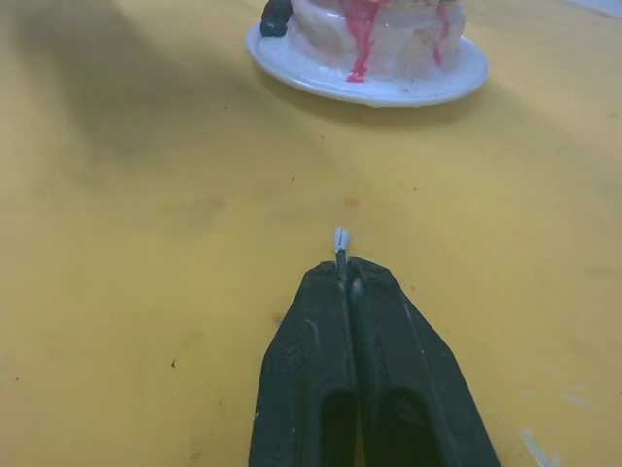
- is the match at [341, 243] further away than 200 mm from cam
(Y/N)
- N.
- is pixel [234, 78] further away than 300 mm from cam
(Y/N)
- N.
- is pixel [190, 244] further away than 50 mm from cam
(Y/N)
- Y.
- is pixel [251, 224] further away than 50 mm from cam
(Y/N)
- Y.
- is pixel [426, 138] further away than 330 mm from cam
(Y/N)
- N.
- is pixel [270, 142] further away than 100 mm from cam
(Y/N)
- Y.
